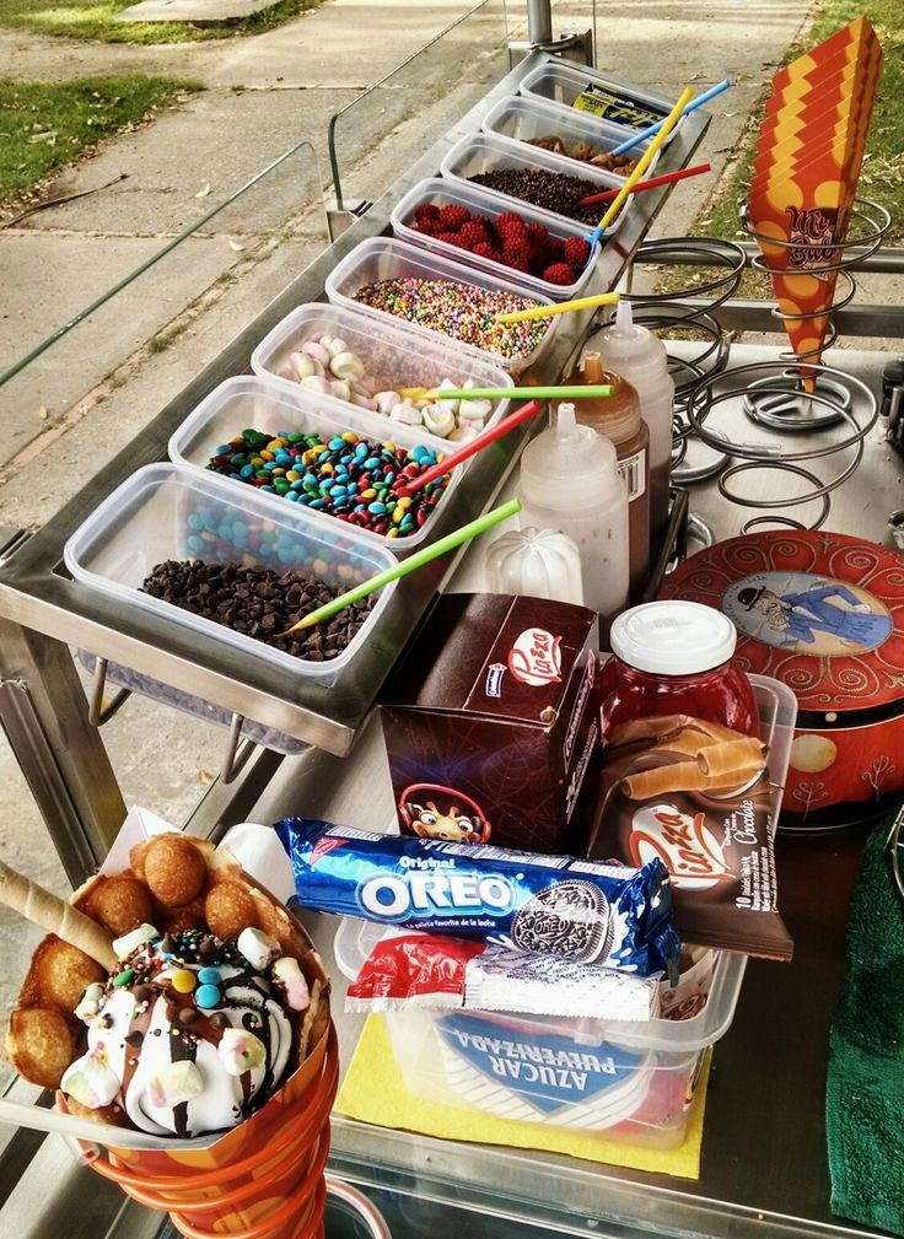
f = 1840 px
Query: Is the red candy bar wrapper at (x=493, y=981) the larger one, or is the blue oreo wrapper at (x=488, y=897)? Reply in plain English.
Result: Comparing the real dimensions of the red candy bar wrapper at (x=493, y=981) and the blue oreo wrapper at (x=488, y=897), the bigger is the blue oreo wrapper.
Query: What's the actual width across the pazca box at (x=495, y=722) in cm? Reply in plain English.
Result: Edge to edge, the pazca box at (x=495, y=722) spans 10.9 cm.
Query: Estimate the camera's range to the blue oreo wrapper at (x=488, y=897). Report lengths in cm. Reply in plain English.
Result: In this image, the depth of the blue oreo wrapper at (x=488, y=897) is roughly 87.7 cm.
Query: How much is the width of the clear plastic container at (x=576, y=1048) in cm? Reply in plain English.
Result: Width-wise, the clear plastic container at (x=576, y=1048) comes in at 18.7 cm.
